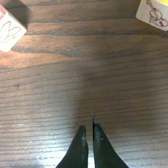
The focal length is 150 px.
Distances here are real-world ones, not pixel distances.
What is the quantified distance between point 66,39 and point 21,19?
50mm

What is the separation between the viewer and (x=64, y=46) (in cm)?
13.6

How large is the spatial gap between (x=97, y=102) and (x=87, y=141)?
3.3 cm

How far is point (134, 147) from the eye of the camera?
119 millimetres

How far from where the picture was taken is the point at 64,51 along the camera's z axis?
5.34 inches

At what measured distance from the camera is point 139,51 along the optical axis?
0.127m

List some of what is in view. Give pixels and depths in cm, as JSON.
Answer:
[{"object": "yellow-topped block", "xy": [162, 11], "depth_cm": 10.7}]

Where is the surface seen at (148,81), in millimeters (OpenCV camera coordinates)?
(53, -3, 123)

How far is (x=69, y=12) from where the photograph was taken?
139 millimetres

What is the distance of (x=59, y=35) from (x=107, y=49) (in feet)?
0.147

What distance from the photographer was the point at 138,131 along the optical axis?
120 millimetres

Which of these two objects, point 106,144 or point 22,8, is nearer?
point 106,144

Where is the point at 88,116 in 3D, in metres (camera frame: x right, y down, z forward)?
(0.004, 0.027, 0.127)

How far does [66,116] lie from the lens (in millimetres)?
129

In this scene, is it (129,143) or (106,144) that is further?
(129,143)

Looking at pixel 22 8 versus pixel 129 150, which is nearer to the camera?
pixel 129 150

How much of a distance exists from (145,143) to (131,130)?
0.047 ft

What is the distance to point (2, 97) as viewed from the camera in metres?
0.139
